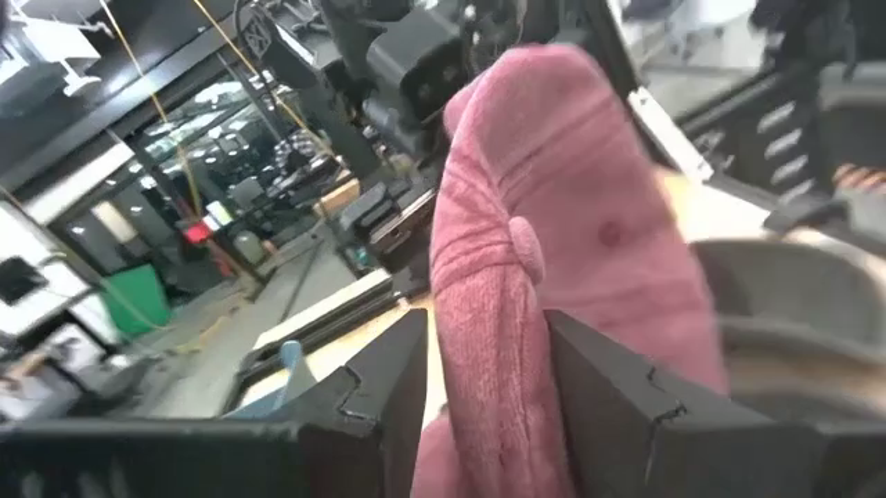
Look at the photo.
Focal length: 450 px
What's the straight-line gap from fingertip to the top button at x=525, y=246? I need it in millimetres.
25 mm
